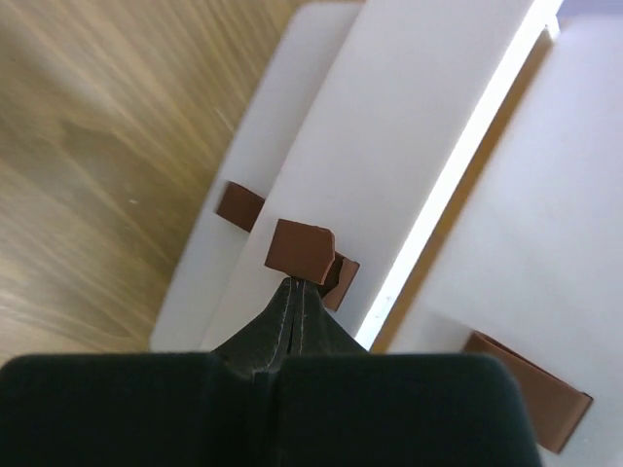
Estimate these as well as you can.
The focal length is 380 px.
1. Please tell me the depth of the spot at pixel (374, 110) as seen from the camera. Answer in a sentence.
I'd say 6.2 inches.
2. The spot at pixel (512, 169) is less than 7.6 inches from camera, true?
Yes
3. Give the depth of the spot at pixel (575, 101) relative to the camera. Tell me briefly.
Around 5.1 inches.
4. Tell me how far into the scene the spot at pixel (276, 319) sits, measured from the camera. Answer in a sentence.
The spot at pixel (276, 319) sits about 3.9 inches away.
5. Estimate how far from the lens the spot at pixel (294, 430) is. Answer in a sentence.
It's about 1.2 inches away.
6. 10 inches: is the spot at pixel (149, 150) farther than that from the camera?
No
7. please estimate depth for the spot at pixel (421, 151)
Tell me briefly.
5.6 inches from the camera.
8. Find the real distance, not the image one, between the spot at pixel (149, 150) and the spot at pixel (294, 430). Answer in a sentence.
I'd say 8.4 inches.
